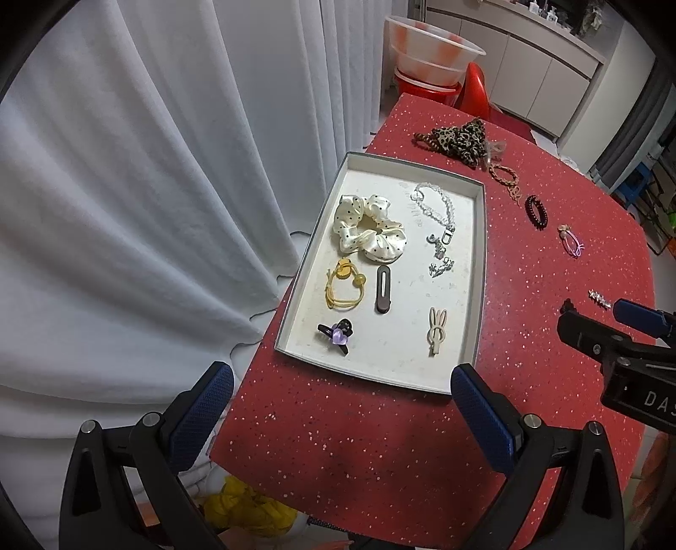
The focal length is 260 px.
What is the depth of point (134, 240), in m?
0.30
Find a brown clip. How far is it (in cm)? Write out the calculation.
Pixel: (383, 290)
Endpoints: (382, 265), (382, 314)
Apparent size = 314 - 265 = 49 px
True size ~ 5.9 cm
Depth = focal length * true size / apparent size = 260 * 5.9 / 49 = 31.3 cm
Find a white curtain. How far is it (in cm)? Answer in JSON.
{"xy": [148, 191], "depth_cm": 27.8}
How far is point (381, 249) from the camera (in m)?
0.30
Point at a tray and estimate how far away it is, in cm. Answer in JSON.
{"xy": [480, 271], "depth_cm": 28.4}
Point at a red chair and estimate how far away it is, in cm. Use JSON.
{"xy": [475, 91], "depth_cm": 58.1}
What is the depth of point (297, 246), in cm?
95.5
